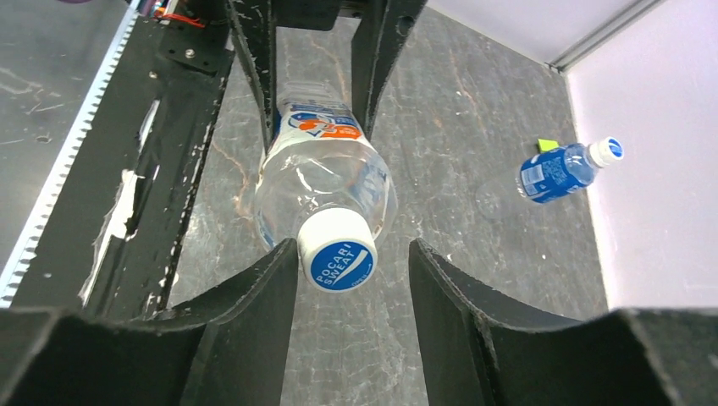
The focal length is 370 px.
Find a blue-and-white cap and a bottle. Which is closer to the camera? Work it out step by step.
Blue-and-white cap: at (604, 150), depth ~ 42.1 cm
Bottle: at (325, 198), depth ~ 15.6 cm
Comparison: 15.6 < 42.1
Closer: bottle
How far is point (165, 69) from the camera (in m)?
0.438
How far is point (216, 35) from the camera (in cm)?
47.9
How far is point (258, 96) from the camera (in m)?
0.190
